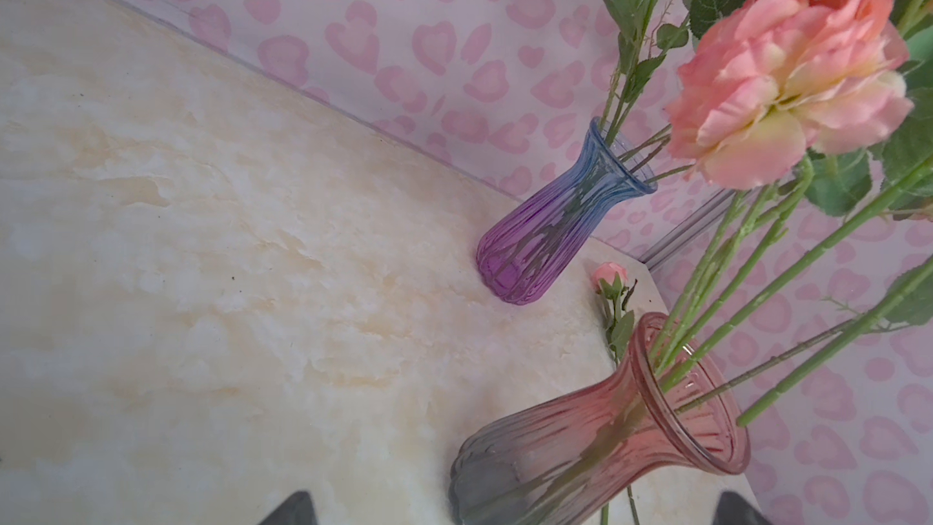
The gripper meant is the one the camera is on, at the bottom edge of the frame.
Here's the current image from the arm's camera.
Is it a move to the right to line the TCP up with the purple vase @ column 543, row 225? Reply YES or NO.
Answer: YES
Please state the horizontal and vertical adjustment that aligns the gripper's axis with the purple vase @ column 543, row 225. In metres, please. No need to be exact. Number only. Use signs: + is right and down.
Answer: 0.04, 0.10
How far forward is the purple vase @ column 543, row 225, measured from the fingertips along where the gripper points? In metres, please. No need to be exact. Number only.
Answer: 0.41
